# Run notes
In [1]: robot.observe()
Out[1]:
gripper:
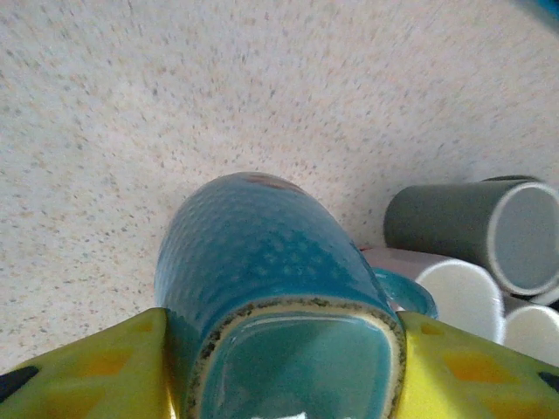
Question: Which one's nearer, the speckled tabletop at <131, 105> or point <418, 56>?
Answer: Between the speckled tabletop at <131, 105> and point <418, 56>, the one closer to the camera is the speckled tabletop at <131, 105>.

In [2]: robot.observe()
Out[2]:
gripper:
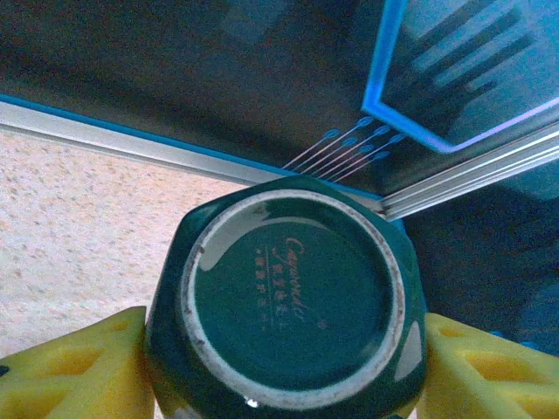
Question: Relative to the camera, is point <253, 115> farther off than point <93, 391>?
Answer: yes

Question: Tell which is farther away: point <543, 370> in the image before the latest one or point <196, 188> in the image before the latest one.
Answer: Of point <543, 370> in the image before the latest one and point <196, 188> in the image before the latest one, the more distant from the viewpoint is point <196, 188> in the image before the latest one.

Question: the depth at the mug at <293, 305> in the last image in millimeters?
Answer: In camera coordinates, the mug at <293, 305> in the last image has a depth of 72 millimetres.

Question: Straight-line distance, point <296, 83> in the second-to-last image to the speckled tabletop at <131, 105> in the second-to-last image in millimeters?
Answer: The Euclidean distance from point <296, 83> in the second-to-last image to the speckled tabletop at <131, 105> in the second-to-last image measures 137 millimetres.

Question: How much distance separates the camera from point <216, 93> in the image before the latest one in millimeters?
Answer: The distance between the lens and point <216, 93> in the image before the latest one is 278 millimetres.

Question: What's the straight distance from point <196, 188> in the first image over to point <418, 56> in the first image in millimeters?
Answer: The distance from point <196, 188> in the first image to point <418, 56> in the first image is 249 millimetres.

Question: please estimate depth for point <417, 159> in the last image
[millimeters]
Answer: The distance from the camera to point <417, 159> in the last image is 522 millimetres.

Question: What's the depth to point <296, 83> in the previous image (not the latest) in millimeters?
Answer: By my estimate, point <296, 83> in the previous image (not the latest) is 296 millimetres from the camera.

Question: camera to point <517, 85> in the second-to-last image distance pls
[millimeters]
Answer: From where the picture was taken, point <517, 85> in the second-to-last image is about 363 millimetres away.

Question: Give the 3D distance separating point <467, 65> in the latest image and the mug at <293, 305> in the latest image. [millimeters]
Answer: The Euclidean distance from point <467, 65> in the latest image to the mug at <293, 305> in the latest image measures 368 millimetres.

